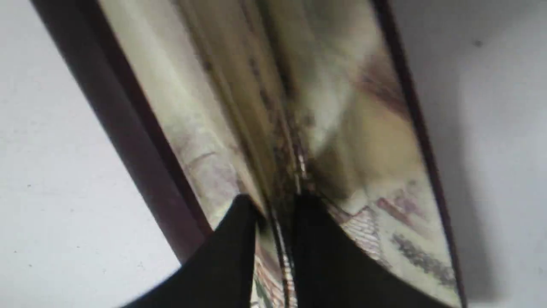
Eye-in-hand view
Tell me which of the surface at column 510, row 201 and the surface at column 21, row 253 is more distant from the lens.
surface at column 21, row 253
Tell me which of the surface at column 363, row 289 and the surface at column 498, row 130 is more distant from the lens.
surface at column 498, row 130
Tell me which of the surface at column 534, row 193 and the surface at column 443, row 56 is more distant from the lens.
surface at column 534, row 193
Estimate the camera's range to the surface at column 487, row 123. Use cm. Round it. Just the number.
10
